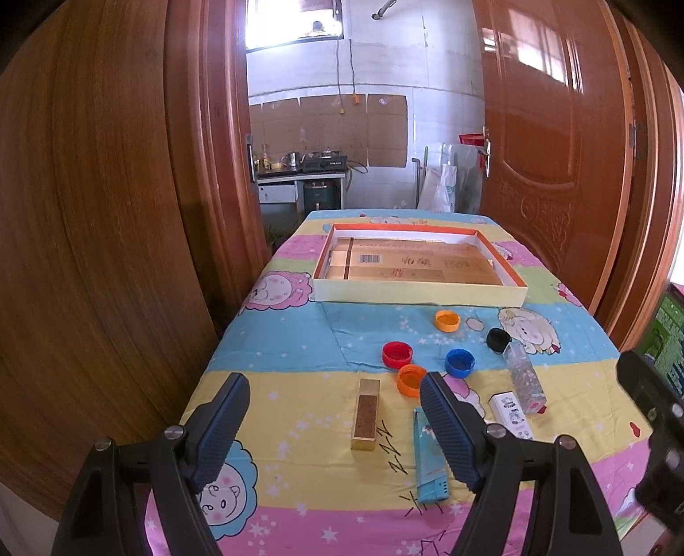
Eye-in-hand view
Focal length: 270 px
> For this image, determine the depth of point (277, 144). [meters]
2.146 meters
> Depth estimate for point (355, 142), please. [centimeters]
211.5 centimeters
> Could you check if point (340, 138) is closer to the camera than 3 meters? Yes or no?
Yes
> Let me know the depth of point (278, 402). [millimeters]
214 millimeters
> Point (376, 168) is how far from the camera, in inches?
85.5 inches
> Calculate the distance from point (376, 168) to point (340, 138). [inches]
16.1 inches
